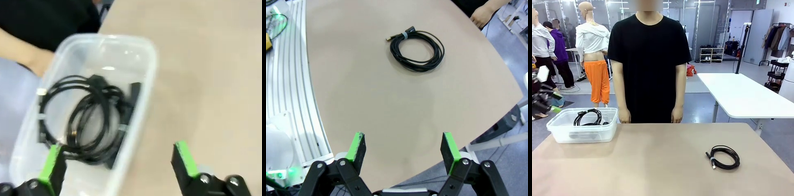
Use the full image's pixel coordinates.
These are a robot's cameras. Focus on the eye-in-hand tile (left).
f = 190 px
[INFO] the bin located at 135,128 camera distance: 291 millimeters.
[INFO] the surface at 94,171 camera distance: 380 millimeters.
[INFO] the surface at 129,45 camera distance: 350 millimeters.
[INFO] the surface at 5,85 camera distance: 1831 millimeters.
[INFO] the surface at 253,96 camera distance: 363 millimeters.
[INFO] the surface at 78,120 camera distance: 413 millimeters.
